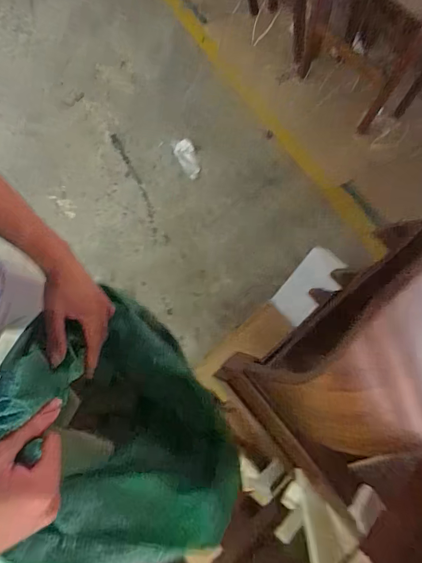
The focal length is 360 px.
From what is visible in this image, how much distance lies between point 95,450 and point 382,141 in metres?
1.999

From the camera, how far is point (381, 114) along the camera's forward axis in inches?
71.96

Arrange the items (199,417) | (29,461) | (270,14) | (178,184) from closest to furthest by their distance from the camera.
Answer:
(29,461)
(199,417)
(178,184)
(270,14)

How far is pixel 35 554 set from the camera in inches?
15.05

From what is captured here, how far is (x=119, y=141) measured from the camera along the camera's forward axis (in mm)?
1736

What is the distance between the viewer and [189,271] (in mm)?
1576

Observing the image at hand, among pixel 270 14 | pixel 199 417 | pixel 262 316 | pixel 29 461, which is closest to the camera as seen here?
pixel 29 461

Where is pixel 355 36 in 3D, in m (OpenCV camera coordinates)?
(0.713, -1.235, 1.674)

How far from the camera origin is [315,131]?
200.2 cm

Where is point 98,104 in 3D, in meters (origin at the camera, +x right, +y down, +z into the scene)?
(-0.629, -0.993, 1.773)

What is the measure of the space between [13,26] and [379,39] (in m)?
2.092

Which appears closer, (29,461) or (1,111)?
(29,461)

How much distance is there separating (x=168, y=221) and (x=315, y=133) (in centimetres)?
105.2

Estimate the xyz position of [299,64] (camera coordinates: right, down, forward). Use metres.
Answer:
(0.501, -1.255, 1.917)

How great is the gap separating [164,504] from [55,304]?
298 millimetres

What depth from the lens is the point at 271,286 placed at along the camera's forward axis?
155.5cm

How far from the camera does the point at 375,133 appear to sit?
189.7 cm

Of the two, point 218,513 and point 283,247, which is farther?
point 283,247

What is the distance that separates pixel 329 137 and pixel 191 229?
1.015m

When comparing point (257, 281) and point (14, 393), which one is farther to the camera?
point (257, 281)

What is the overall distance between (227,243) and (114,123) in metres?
0.926

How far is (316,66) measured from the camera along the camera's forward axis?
186.2cm

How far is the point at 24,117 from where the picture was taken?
5.489 feet
